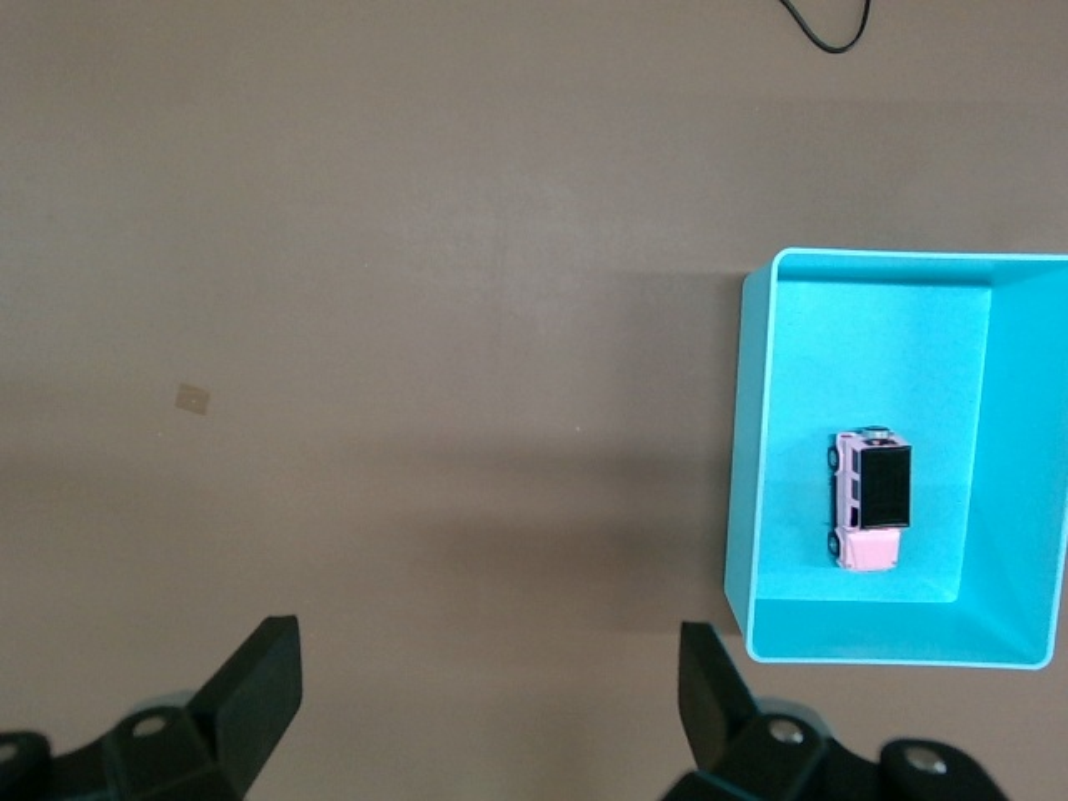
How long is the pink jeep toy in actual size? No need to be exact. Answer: ~13 cm
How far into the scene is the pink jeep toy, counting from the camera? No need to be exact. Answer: ~54 cm
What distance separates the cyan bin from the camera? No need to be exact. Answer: ~58 cm
